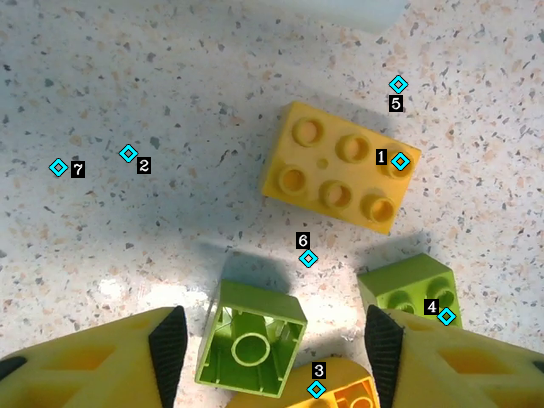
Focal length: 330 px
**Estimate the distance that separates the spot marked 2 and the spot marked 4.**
13.3 cm.

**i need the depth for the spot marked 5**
12.6 cm.

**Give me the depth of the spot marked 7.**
11.5 cm.

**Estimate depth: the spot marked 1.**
11.2 cm.

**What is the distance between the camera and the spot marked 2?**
11.8 cm.

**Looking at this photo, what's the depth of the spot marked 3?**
12.8 cm.

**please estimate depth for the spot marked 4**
12.6 cm.

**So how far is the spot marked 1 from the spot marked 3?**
9.3 cm.

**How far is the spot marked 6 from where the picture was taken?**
13.4 cm.

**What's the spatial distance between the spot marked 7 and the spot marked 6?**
9.8 cm.

